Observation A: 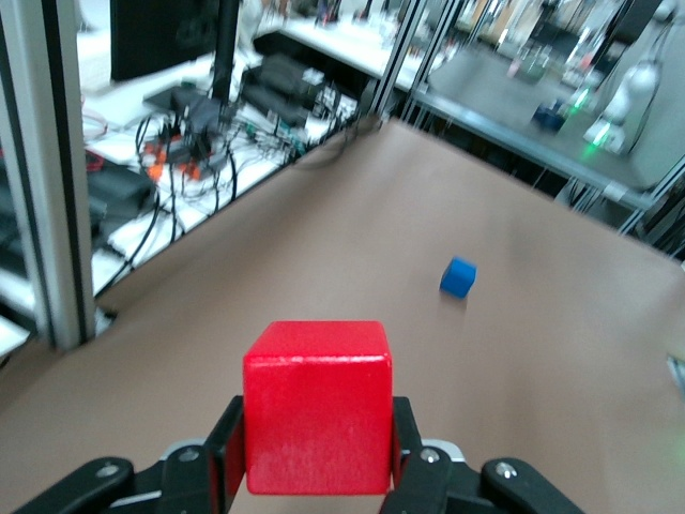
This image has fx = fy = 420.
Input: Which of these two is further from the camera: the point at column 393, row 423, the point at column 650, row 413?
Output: the point at column 650, row 413
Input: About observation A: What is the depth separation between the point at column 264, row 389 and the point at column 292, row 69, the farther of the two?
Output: ~1.168 meters
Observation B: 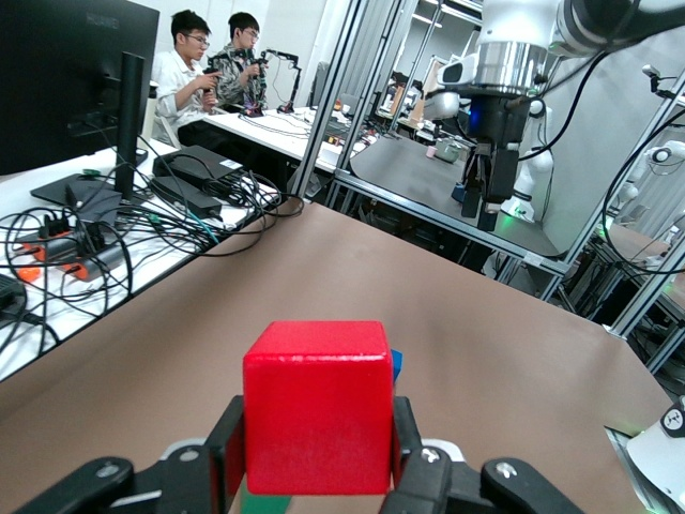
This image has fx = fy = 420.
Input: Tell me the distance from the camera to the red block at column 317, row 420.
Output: ~0.138 meters
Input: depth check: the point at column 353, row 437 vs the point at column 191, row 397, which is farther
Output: the point at column 191, row 397
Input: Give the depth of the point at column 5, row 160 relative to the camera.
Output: ~0.720 meters
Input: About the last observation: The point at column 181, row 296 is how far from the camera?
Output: ~0.753 meters
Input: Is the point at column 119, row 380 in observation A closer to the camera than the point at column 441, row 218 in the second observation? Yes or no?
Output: yes
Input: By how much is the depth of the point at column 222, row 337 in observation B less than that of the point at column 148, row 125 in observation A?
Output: 0.142 meters
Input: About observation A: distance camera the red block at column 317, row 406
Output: ~0.136 meters
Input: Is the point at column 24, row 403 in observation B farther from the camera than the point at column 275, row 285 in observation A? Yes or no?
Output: no
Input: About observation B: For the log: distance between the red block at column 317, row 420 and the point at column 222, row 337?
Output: ~0.596 meters
